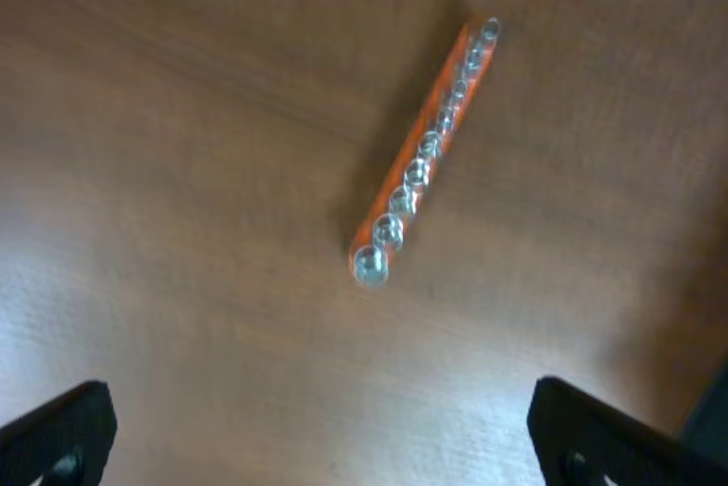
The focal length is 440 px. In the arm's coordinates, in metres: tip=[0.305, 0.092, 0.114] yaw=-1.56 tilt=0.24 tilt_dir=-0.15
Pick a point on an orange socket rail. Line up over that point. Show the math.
Orange socket rail: pixel (376, 244)
Spot straight below the gripper: (314, 258)
Offset right in the picture ≈ 0.027 m
Offset up in the picture ≈ 0.011 m
Picture right, in the arm's axes = (cos(yaw), sin(yaw)) = (cos(-1.56), sin(-1.56)) = (0.011, -1.000)
Picture up, in the arm's axes = (-sin(yaw), cos(yaw)) = (1.000, 0.011)
Move = offset right * picture right + offset up * picture up = 0.027 * (0.011, -1.000) + 0.011 * (1.000, 0.011) = (0.011, -0.027) m
New position = tip + move = (0.305, 0.092) + (0.011, -0.027) = (0.316, 0.065) m
Length of the move = sqrt(0.011^2 + (-0.027)^2) = 0.029 m
Lined up before the move (within 0.02 m)? 0.029 >= 0.02, so no
